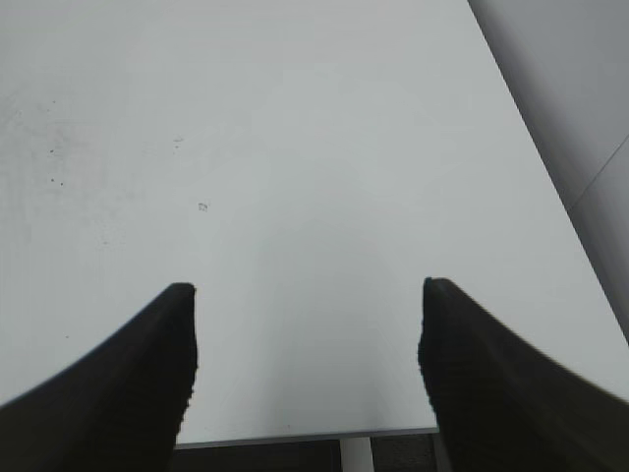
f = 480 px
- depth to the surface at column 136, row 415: 8 centimeters
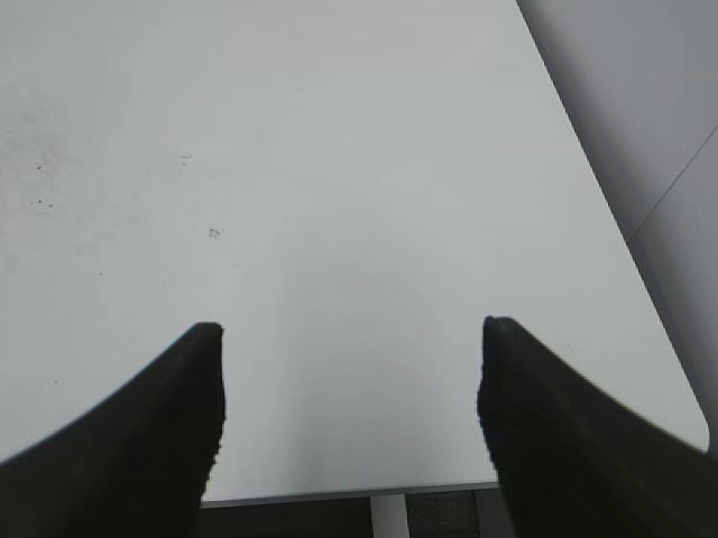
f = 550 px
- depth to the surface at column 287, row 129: 47 centimeters
